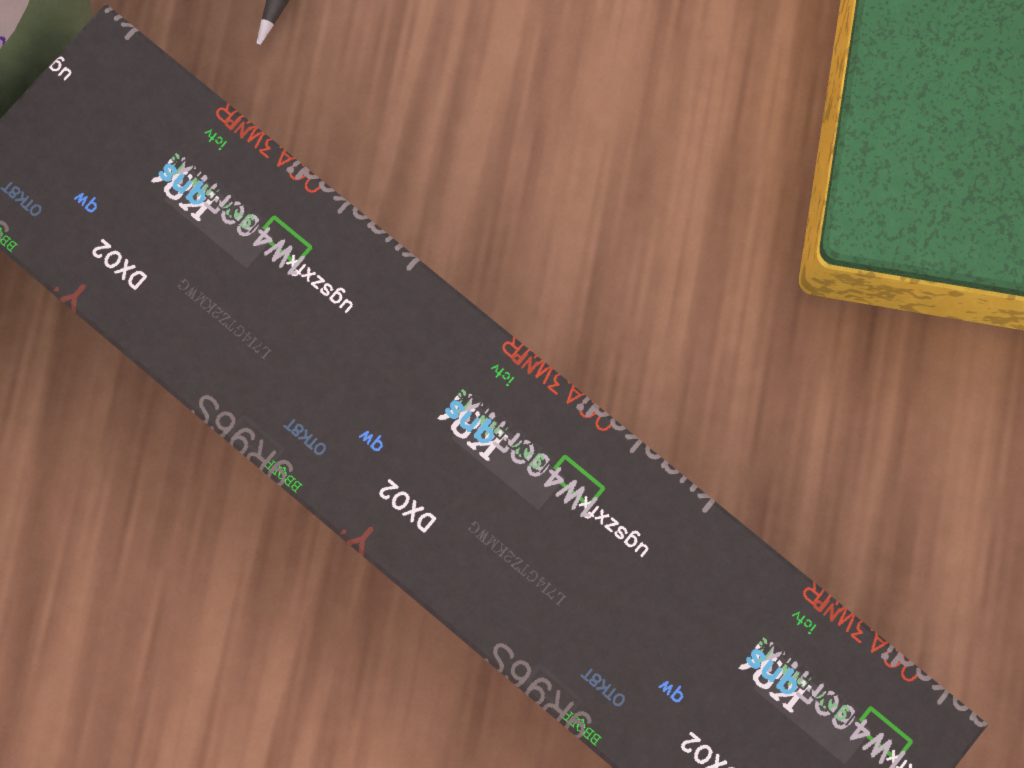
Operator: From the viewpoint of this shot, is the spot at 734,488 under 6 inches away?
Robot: no
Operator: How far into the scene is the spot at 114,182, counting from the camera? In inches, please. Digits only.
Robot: 12.5
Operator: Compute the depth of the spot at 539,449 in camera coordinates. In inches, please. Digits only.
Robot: 12.1
